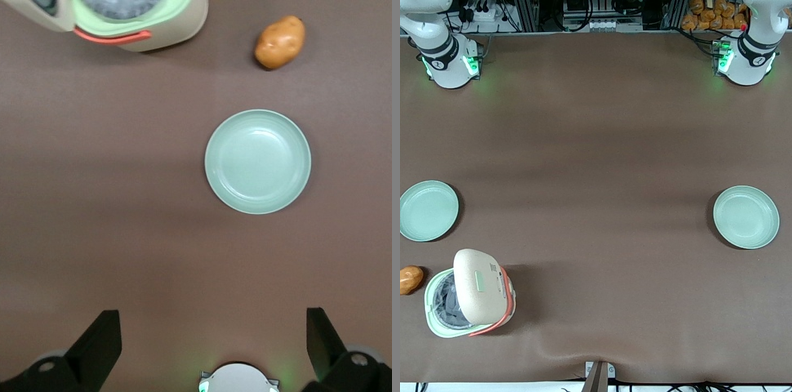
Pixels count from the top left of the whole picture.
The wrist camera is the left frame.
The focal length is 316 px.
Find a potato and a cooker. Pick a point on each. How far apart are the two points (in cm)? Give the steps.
Potato: at (280, 42), depth ≈ 51.6 cm
Cooker: at (131, 23), depth ≈ 43.2 cm
Offset in the image plane ≈ 21.8 cm
Depth offset = 51.6 − 43.2 = 8.4 cm
Distance = √(offset in the image plane² + depth offset²) = √(21.8² + 8.4²) = 23.4 cm
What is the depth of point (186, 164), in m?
0.624
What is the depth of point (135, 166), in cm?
63.1
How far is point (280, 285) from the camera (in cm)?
66.9
